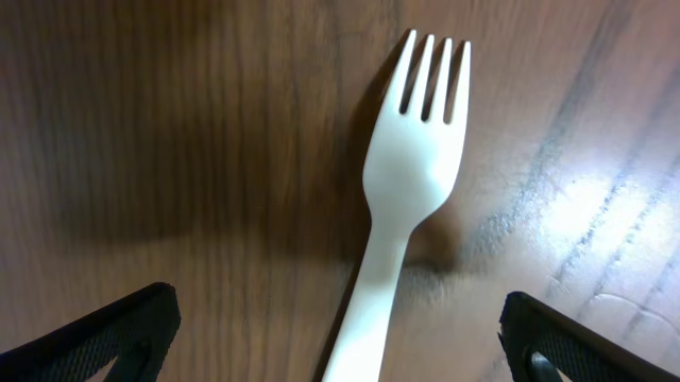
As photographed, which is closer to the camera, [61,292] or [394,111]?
[394,111]

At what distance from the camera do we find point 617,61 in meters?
0.093

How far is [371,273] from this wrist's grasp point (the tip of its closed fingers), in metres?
0.026

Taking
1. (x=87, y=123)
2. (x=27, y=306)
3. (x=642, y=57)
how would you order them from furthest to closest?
(x=27, y=306) > (x=87, y=123) > (x=642, y=57)

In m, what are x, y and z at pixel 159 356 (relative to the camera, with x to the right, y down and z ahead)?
(-0.047, 0.044, 0.090)

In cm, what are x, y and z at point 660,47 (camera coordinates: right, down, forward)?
(8.6, -3.8, 9.1)

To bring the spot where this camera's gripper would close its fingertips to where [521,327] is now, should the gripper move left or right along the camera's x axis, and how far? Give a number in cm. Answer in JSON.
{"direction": "right", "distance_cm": 4.6}

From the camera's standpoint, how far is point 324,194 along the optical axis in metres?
0.112

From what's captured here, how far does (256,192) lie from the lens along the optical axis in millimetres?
115

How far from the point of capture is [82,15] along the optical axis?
106 millimetres

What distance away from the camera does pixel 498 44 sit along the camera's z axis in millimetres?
95

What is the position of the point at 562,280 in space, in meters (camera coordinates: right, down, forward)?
(0.073, 0.030, 0.111)

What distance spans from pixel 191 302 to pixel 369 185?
0.082m

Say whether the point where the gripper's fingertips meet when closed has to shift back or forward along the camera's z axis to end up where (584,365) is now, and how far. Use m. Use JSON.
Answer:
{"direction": "back", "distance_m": 0.030}

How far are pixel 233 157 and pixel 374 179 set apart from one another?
0.153 ft

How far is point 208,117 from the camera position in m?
0.110

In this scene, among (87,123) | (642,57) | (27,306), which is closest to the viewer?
(642,57)

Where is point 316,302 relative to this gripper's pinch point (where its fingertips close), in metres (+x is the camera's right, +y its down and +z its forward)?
(-0.007, 0.006, 0.028)

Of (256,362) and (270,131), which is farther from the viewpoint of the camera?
(256,362)

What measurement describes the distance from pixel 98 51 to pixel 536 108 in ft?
0.441

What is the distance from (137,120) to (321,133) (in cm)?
6.1

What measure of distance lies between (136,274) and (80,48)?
0.080m

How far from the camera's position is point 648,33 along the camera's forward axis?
0.090 metres

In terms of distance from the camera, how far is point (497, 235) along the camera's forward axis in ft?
0.358

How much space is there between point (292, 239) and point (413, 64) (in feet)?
0.221

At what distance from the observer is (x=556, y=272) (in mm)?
110
